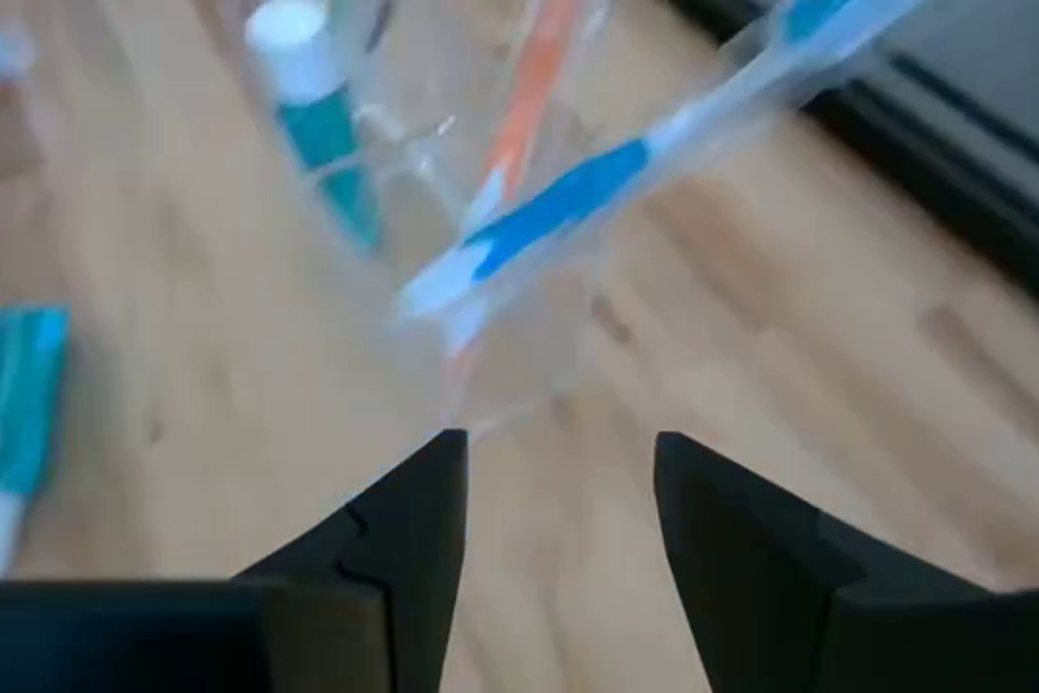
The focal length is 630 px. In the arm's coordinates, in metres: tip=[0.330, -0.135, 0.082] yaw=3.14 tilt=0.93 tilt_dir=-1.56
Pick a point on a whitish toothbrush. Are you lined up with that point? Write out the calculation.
Whitish toothbrush: at (820, 29)
Where the gripper would land, going straight down: (542, 580)
Gap right in the image: about 0.045 m
Gap up in the image: about 0.059 m
Image right, in the arm's axes = (cos(yaw), sin(yaw)) = (cos(3.14), sin(3.14)) = (-1.000, 0.002)
Image up, in the arm's axes = (-sin(yaw), cos(yaw)) = (-0.002, -1.000)
Move = gap right * image right + gap up * image up = 0.045 * (-1.000, 0.002) + 0.059 * (-0.002, -1.000) = (-0.045, -0.059) m
New position = tip + move = (0.330, -0.135) + (-0.045, -0.059) = (0.285, -0.194) m
Length of the move = sqrt((-0.045)^2 + (-0.059)^2) = 0.074 m
Lined up (within 0.02 m)? 0.074 >= 0.02, so no
